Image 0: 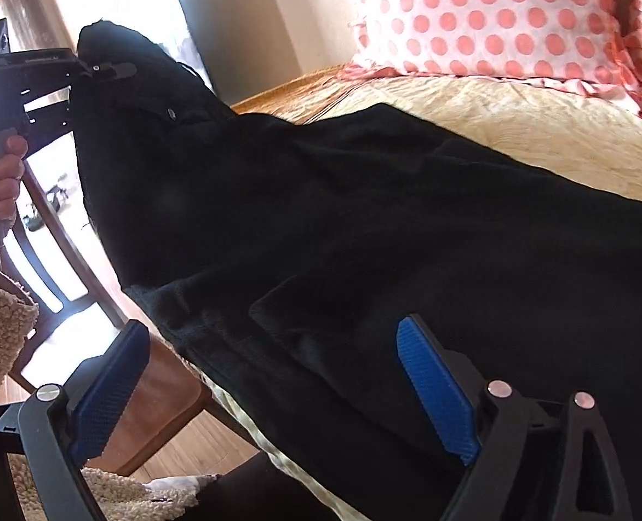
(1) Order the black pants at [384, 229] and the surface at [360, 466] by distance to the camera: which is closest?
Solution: The surface at [360, 466] is in front.
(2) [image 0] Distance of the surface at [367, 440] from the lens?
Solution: That's 11.6 centimeters.
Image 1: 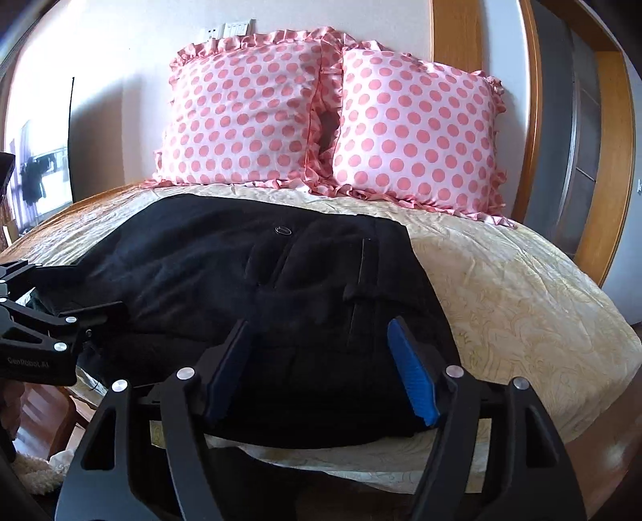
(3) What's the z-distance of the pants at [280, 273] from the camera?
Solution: Its depth is about 16.1 centimeters.
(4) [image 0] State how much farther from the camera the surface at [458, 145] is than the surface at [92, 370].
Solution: About 17.1 centimeters.
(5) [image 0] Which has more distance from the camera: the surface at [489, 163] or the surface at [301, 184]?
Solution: The surface at [301, 184] is more distant.
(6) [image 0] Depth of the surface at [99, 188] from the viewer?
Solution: I'd estimate 22.1 centimeters.
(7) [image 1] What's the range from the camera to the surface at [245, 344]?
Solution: 9.9 centimeters.
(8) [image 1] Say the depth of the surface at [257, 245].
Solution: Its depth is about 18.2 centimeters.
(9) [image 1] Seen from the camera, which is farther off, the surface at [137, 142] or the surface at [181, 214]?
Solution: The surface at [137, 142] is deeper.
